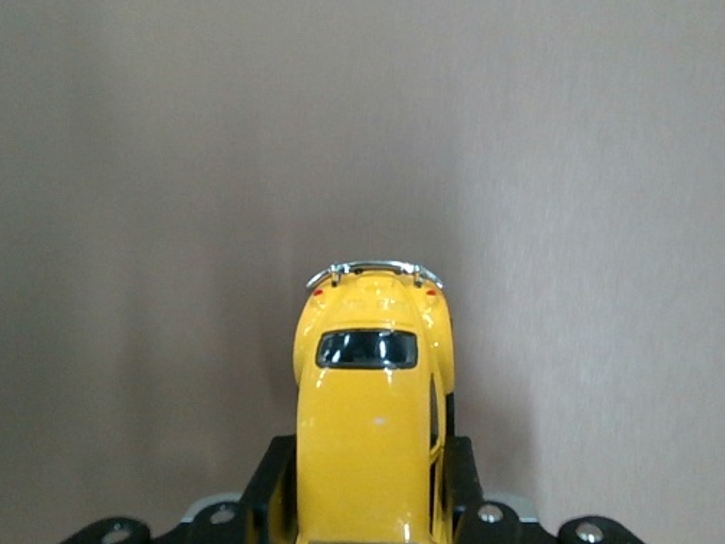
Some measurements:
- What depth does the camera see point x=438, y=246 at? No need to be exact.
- ~7 inches.
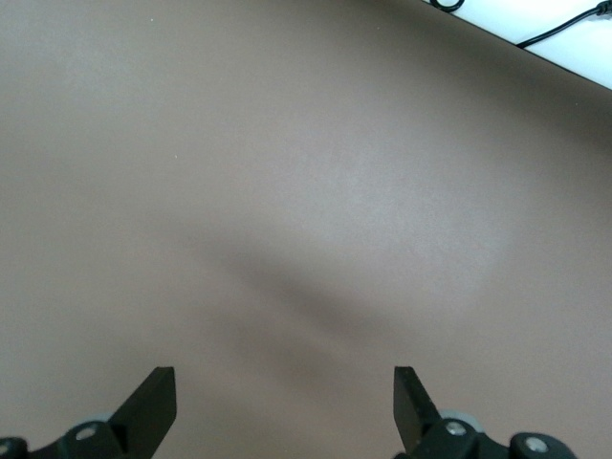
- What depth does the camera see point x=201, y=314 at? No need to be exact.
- ~17 inches.
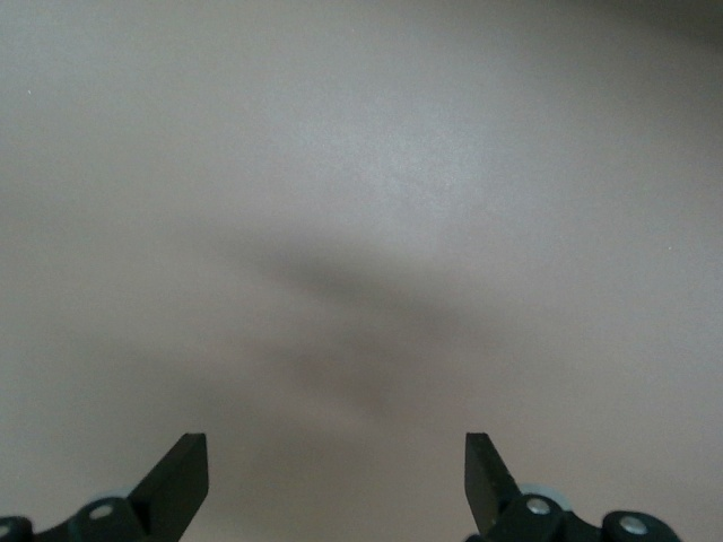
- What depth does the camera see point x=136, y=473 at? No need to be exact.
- ~17 inches.
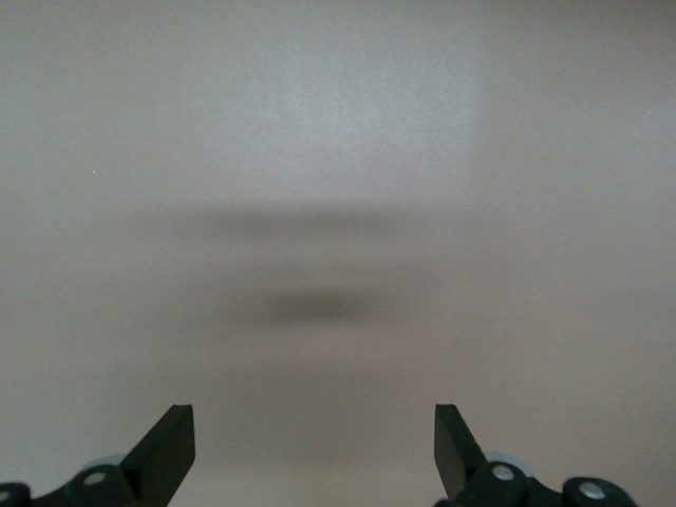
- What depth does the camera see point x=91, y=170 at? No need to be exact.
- ~16 inches.
